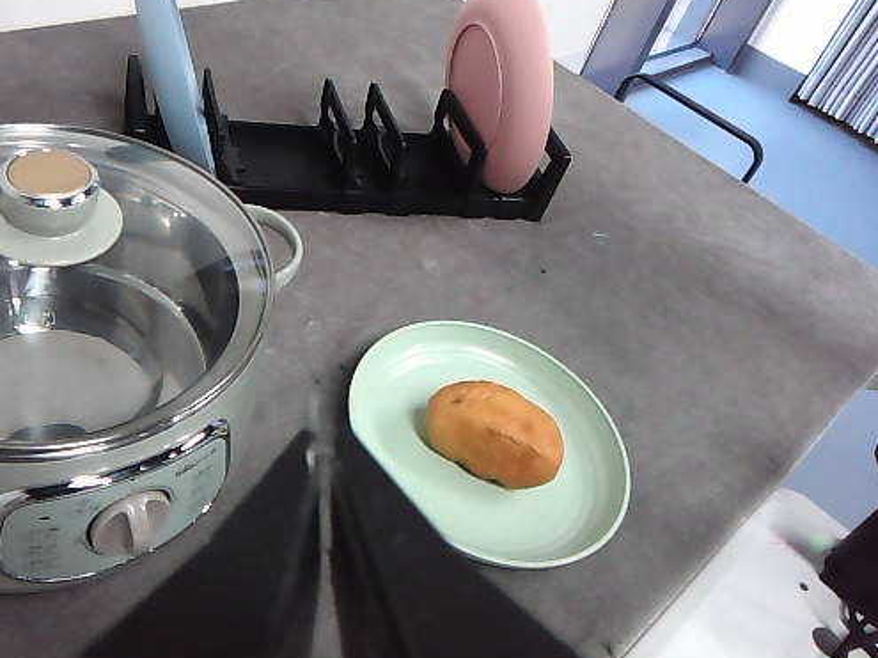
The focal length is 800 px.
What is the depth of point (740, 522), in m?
0.58
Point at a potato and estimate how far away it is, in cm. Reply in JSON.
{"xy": [493, 431], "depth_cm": 52.8}
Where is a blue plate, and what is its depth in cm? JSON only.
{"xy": [172, 47], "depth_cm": 60.1}
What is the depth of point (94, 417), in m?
0.50
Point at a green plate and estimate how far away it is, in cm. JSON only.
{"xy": [579, 515], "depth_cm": 55.5}
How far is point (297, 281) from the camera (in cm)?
67.1
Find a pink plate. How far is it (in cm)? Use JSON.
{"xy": [502, 82], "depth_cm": 69.9}
